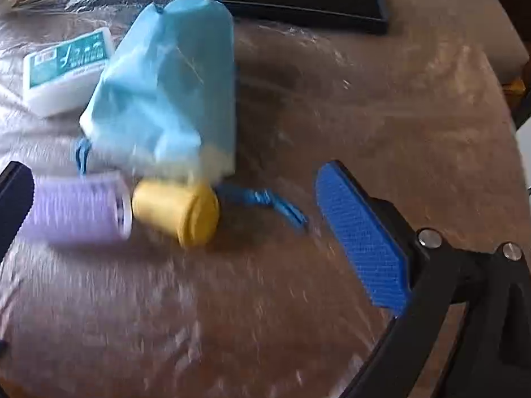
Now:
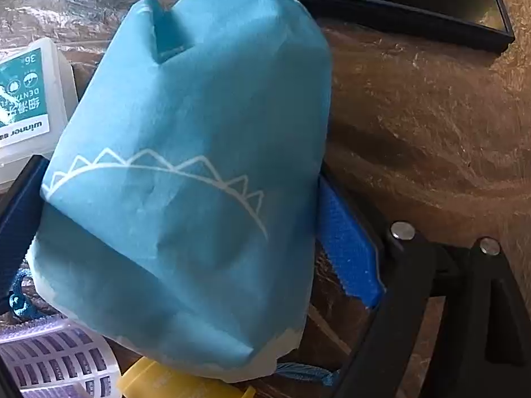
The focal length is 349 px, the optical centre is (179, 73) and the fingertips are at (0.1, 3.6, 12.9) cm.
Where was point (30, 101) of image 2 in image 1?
[97, 54]
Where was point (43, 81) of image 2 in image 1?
[105, 45]
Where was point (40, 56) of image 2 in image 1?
[102, 35]
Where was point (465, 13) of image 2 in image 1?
[355, 11]
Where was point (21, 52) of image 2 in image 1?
[90, 33]
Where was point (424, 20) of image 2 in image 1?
[326, 17]
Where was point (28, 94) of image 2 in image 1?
[96, 51]
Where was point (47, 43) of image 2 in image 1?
[106, 29]
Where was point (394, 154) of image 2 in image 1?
[306, 86]
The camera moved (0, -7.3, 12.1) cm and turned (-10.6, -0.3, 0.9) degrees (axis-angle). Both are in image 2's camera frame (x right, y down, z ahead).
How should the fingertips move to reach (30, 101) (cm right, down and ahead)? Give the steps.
In image 1: (97, 54)
Lens distortion: small
Corrected for the turn = (97, 54) rotated by (10.6, 0.3, -0.9) degrees = (96, -11)
Parallax in y = -11 - 101 = -112 px
Pixels from centre = -11 - 73 = -84 px
Depth = (focal length * move down - pixels from centre * move ahead) / parallax = (349 * (-7.3) - (-84) * 12.1) / (-112) = (-2547.7 - (-1016.4)) / (-112) = -1531.3 / (-112) = 13.7 cm
Right of the camera: about -6.3 cm
Down from the camera: about 1.2 cm
From the fingertips = (right, down, depth) - fingertips = (-6.3, 1.2, 13.7) - (0.1, 3.6, 12.9) = (-6.4, -2.4, 0.8) cm
Would the fingertips close on that exact spot? no
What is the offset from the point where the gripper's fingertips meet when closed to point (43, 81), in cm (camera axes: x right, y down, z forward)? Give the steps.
In image 1: (105, 45)
Lens distortion: small
Corrected for the turn = (105, 45) rotated by (10.6, 0.3, -0.9) degrees = (104, -20)
Parallax in y = -20 - 81 = -101 px
Pixels from centre = -20 - 73 = -93 px
Depth = (focal length * move down - pixels from centre * move ahead) / parallax = (349 * (-7.3) - (-93) * 12.1) / (-101) = (-2547.7 - (-1125.3)) / (-101) = -1422.4 / (-101) = 14.1 cm
Right of the camera: about -5.8 cm
Down from the camera: about 0.4 cm
From the fingertips = (right, down, depth) - fingertips = (-5.8, 0.4, 14.1) - (0.1, 3.6, 12.9) = (-5.9, -3.2, 1.2) cm
Would the fingertips close on that exact spot? no
